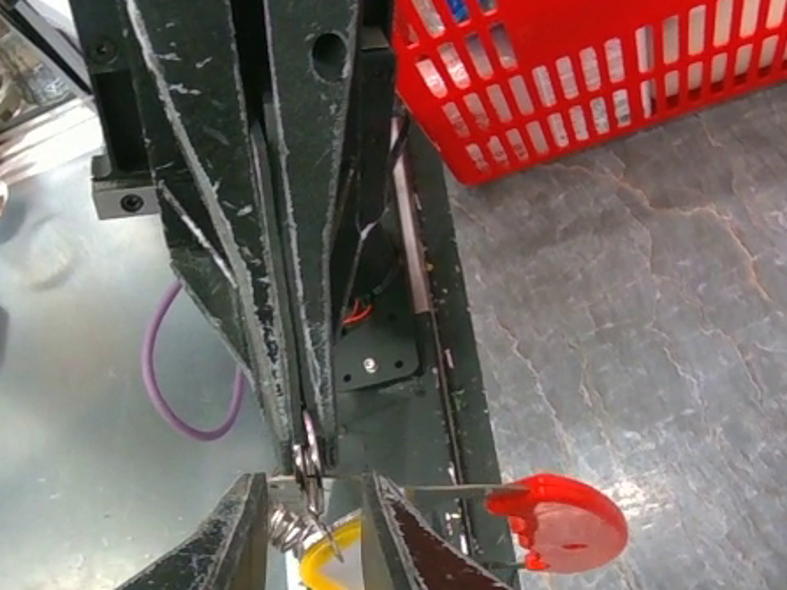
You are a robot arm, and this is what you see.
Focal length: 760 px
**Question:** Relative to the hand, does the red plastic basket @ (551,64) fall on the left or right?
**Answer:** Right

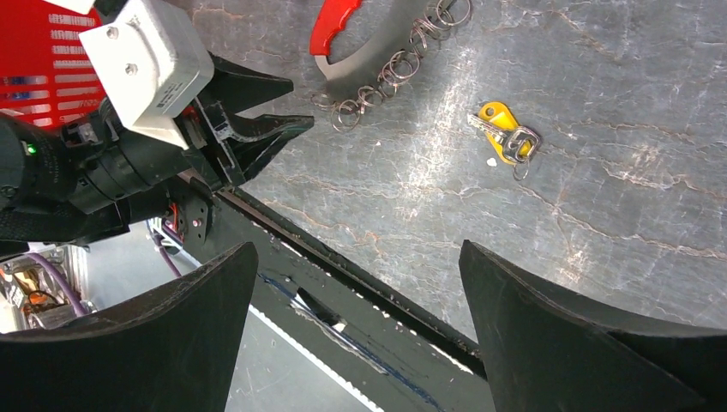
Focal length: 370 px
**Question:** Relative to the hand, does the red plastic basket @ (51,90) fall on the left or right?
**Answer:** Left

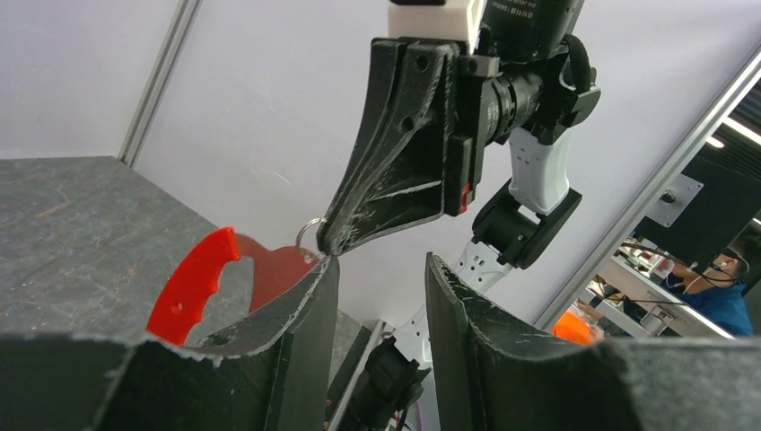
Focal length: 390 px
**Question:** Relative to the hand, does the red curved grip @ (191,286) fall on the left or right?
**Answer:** Left

